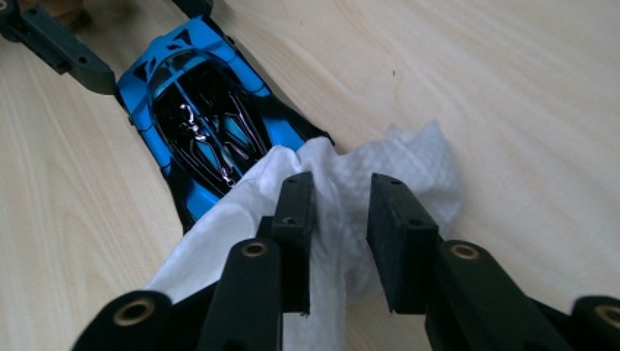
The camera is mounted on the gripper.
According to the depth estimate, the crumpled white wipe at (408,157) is 0.109 meters from the camera.
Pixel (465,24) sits 0.158 meters from the camera.
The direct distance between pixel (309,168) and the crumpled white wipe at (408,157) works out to 0.036 meters.
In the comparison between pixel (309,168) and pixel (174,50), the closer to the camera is pixel (309,168).
